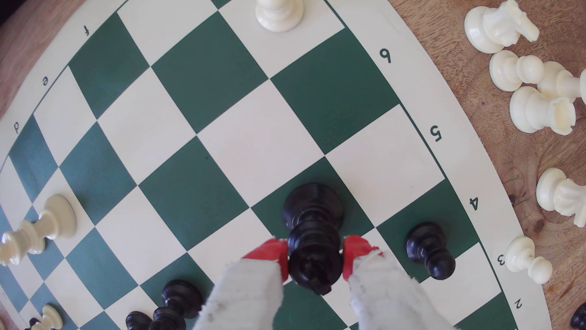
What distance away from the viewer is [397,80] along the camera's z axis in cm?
14.2

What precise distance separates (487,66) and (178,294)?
0.559 ft

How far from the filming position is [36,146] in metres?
0.150

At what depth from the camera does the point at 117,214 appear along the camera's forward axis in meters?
0.156

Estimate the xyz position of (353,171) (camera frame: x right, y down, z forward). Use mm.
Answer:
(18, -1, 150)

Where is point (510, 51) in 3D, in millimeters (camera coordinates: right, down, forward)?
(90, -54, 136)

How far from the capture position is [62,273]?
166mm

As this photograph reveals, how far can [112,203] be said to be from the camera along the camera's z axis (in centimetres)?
15.5

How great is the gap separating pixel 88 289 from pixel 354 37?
0.186 metres

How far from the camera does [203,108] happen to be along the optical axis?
0.146 meters

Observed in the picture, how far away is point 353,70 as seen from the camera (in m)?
0.142

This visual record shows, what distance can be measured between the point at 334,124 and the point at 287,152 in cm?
2.1

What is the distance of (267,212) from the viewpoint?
0.154 metres

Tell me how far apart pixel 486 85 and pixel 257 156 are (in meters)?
0.102

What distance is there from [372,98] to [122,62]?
0.109m

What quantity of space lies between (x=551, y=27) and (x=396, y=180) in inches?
4.57

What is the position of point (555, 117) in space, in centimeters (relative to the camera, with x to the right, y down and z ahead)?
(9.5, -2.1, 11.2)

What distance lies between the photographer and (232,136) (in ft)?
0.485
